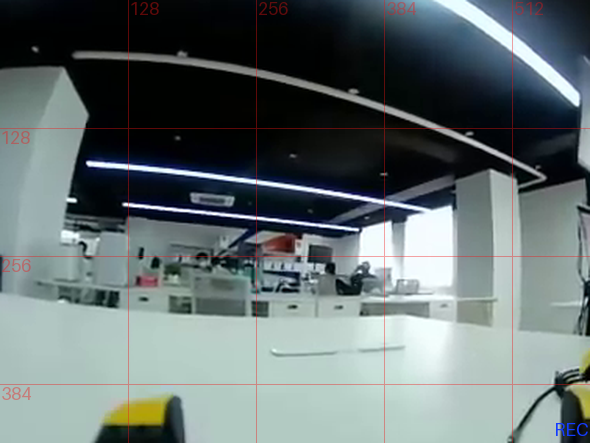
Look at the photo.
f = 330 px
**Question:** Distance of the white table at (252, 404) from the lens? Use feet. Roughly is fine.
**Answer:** It's 1 ft away.

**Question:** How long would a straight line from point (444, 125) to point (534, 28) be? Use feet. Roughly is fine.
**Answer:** Around 6 ft, point to point.

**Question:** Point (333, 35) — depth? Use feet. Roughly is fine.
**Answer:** The camera is 8 ft from point (333, 35).

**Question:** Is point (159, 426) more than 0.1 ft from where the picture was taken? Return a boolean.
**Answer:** true

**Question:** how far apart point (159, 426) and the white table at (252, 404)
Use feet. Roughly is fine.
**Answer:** roughly 1 ft

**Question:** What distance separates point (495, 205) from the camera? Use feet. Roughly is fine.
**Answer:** Estimated at 14 ft.

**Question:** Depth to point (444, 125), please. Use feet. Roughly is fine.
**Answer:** That's 12 ft.

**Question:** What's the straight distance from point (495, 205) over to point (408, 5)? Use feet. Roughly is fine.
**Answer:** About 11 ft, straight-line.

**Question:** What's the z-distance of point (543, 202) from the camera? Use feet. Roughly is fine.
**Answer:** Roughly 15 ft.

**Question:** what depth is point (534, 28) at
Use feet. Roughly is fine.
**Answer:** Its depth is about 6 ft.

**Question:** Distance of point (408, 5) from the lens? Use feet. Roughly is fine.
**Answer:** Roughly 7 ft.

